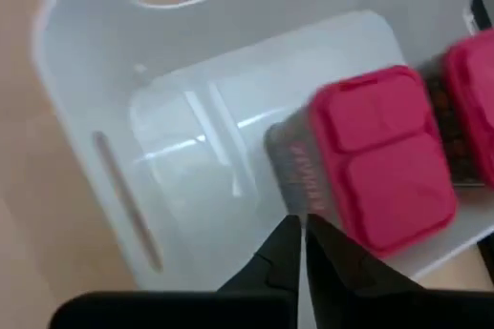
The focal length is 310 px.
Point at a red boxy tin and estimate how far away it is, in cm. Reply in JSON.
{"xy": [354, 149], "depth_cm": 10.8}
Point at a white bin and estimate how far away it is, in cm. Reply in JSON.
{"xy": [173, 77], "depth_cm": 17.7}
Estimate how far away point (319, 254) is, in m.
0.081
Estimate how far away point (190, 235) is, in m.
0.176
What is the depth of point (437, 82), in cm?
13.1
